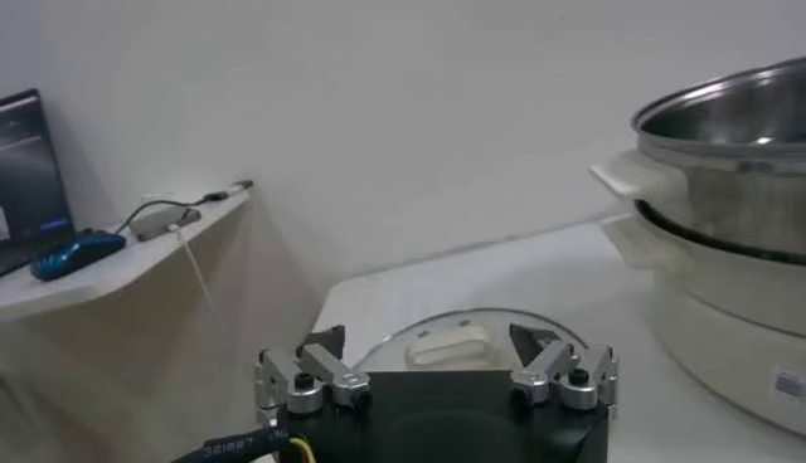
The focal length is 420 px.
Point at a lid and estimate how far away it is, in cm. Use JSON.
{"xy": [460, 340], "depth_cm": 39.4}
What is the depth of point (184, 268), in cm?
78.8
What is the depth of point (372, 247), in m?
0.747
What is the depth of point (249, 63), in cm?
65.1
